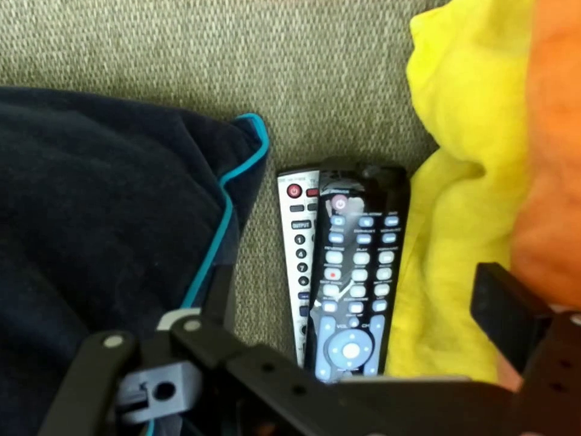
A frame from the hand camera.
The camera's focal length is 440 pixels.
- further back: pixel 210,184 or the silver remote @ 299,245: The silver remote @ 299,245.
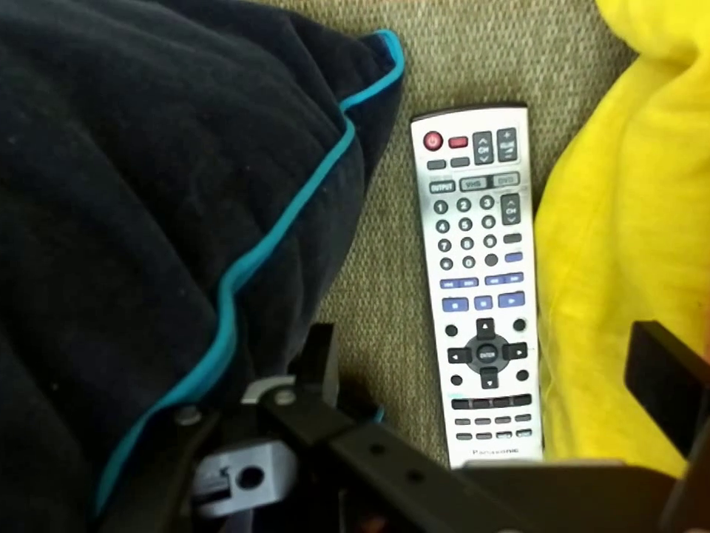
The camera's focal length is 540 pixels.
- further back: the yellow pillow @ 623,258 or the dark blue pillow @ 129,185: The yellow pillow.
